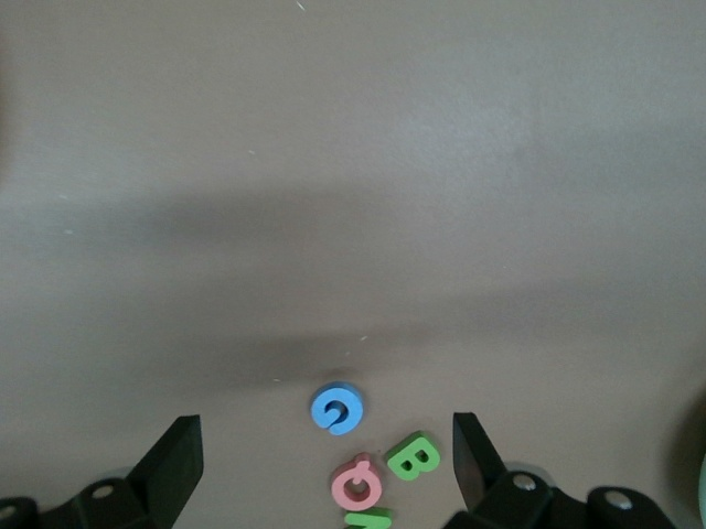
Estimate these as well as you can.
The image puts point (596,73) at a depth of 23.6 centimeters.
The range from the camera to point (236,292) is 26.0 centimeters.
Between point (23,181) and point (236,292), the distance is 13.7 centimeters.
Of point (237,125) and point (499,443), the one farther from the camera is point (499,443).
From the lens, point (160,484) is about 11.7 centimeters away.
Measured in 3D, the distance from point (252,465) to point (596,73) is 31.9 centimeters.
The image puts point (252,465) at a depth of 28.4 centimeters.
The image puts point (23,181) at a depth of 24.5 centimeters.
